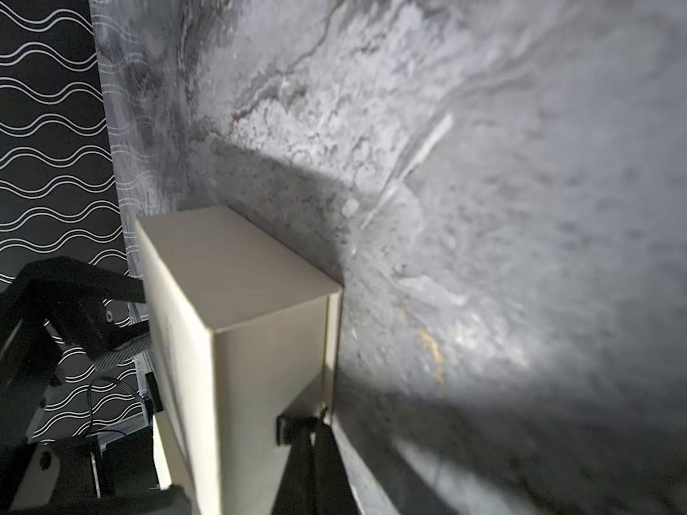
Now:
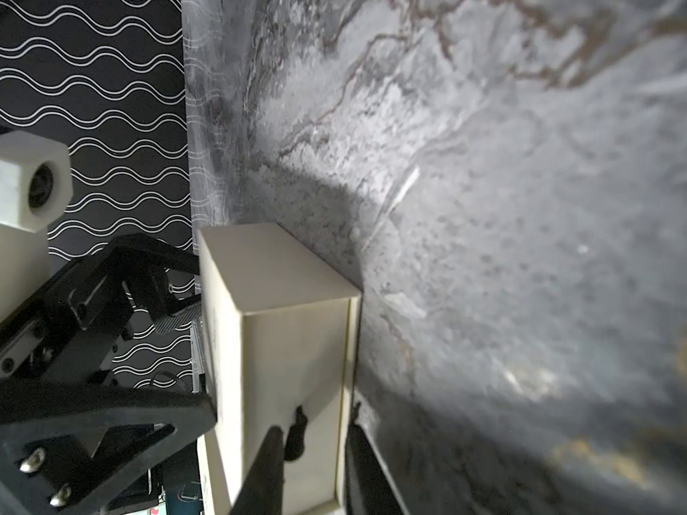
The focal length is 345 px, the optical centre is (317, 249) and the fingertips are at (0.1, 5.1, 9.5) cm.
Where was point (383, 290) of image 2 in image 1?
[396, 274]
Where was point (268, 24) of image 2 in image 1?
out of view
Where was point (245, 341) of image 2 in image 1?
[217, 361]
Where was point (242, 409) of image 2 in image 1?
[217, 435]
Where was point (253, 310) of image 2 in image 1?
[225, 326]
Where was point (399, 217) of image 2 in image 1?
[419, 181]
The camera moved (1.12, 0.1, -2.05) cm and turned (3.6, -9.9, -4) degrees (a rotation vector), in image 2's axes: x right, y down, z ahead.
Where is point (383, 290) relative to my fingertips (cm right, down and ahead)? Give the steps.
Same point in image 1: (396, 274)
Lens distortion: small
Corrected for the turn = (396, 274) rotated by (-3.6, 9.9, 4) degrees = (460, 306)
Parallax in x = 460 − 383 = 77 px
Pixels from centre = 460 − 317 = 143 px
Depth = (focal length × move right − pixels from centre × move ahead) / parallax = (345 × 1.12 − 143 × (-2.05)) / 77 = (386.4 − (-293.15)) / 77 = 679.55 / 77 = 8.8 cm
Right of the camera = (x − centre x) × depth / focal length = (383 − 317) × 8.8 / 345 = 1.7 cm
Down from the camera = (y − centre y) × depth / focal length = (290 − 249) × 8.8 / 345 = 1.0 cm
From the fingertips = (right, down, depth) − fingertips = (1.7, 1.0, 8.8) − (0.1, 5.1, 9.5) = (1.6, -4.1, -0.7) cm
If I closed now, would that point be between the fingertips? no
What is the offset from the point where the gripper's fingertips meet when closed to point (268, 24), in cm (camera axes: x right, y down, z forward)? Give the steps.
Same point in image 1: out of view, so can't triangulate
Estimated depth ≈ 15.1 cm
Right of the camera ≈ -2.1 cm
Down from the camera ≈ -9.2 cm
From the fingertips = (right, down, depth) − fingertips = (-2.1, -9.2, 15.1) − (0.1, 5.1, 9.5) = (-2.2, -14.3, 5.6) cm
If I closed now, would that point be between the fingertips? no
